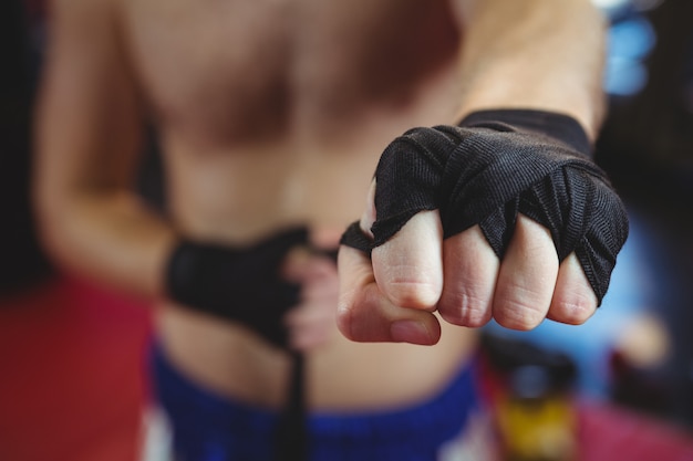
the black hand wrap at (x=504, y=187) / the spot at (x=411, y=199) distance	35 mm
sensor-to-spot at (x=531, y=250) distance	329 mm
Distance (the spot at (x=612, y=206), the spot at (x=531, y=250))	44 mm
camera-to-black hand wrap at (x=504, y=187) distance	332 mm
